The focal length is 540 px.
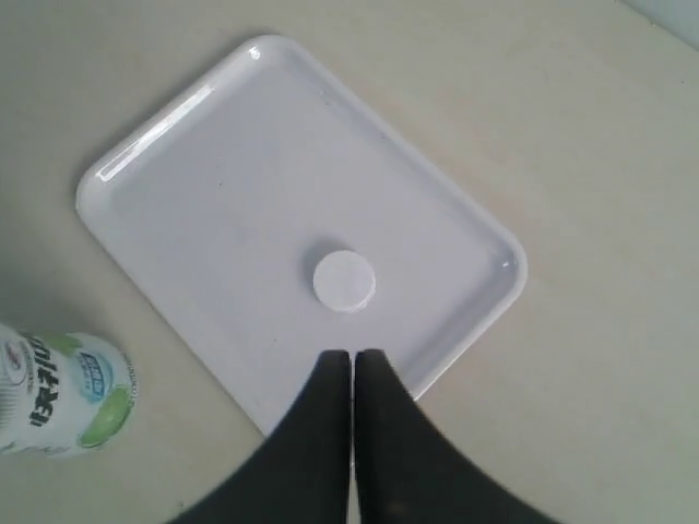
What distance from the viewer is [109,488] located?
323mm

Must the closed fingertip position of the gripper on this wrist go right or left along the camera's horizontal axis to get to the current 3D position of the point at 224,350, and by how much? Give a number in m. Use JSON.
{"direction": "left", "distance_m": 0.079}

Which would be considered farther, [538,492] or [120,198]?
[120,198]

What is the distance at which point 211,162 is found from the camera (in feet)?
1.240

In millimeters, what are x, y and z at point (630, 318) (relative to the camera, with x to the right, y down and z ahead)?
(178, 49, 341)

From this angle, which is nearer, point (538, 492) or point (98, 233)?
point (538, 492)

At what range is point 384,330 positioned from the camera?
0.343 metres

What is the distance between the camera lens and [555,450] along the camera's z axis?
1.052 feet

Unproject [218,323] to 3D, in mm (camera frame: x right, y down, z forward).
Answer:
(-82, 53, 344)

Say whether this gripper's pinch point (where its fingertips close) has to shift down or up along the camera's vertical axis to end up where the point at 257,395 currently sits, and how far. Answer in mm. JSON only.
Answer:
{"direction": "down", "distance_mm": 62}

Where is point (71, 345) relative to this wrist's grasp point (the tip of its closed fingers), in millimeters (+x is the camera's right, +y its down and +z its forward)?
(-151, 23, 173)

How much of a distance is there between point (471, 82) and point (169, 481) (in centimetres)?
33.5

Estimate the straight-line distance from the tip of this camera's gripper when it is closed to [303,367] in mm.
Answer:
224

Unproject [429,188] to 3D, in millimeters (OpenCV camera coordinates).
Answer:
(56, -36, 371)

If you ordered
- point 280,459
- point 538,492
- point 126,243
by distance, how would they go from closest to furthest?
point 280,459 < point 538,492 < point 126,243

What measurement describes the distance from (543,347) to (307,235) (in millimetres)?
166

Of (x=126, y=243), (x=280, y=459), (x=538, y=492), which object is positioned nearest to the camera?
(x=280, y=459)

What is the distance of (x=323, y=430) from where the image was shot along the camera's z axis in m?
0.083

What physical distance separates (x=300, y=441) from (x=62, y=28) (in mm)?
441

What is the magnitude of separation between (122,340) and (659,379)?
333mm

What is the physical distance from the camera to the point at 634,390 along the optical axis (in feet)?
1.078

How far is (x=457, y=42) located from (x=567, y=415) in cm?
27.3

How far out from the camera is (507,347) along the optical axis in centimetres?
33.9

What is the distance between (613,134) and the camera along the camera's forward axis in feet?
1.247

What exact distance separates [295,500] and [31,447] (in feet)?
0.841

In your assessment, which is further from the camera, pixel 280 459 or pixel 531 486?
pixel 531 486

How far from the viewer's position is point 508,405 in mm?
329
